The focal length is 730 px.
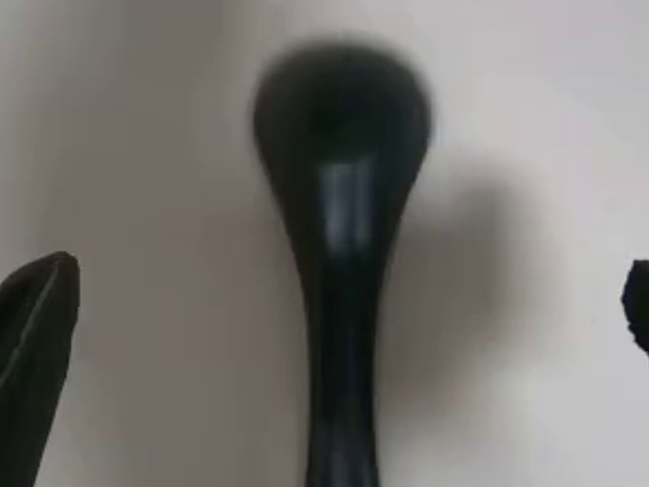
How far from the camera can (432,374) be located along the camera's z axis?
0.204m

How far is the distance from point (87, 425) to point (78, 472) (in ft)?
0.042

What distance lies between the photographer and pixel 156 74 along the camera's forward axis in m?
0.219

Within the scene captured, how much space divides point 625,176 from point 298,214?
0.316ft

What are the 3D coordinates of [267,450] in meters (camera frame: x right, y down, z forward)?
(-0.016, 0.057, 0.197)

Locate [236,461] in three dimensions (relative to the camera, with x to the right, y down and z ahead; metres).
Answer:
(-0.024, 0.060, 0.196)

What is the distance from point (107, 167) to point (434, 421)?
0.391ft

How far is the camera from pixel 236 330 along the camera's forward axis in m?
0.205

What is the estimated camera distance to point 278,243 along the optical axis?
21.2cm

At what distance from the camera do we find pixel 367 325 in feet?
0.658

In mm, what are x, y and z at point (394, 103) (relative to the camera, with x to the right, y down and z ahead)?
(19, -39, 207)

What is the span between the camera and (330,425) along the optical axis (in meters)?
0.193

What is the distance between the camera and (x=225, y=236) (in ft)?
0.693

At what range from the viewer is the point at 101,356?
202 millimetres

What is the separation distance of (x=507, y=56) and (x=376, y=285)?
78 mm

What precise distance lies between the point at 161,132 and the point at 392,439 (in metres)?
0.111

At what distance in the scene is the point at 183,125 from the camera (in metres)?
0.217

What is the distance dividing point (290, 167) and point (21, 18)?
0.095 m
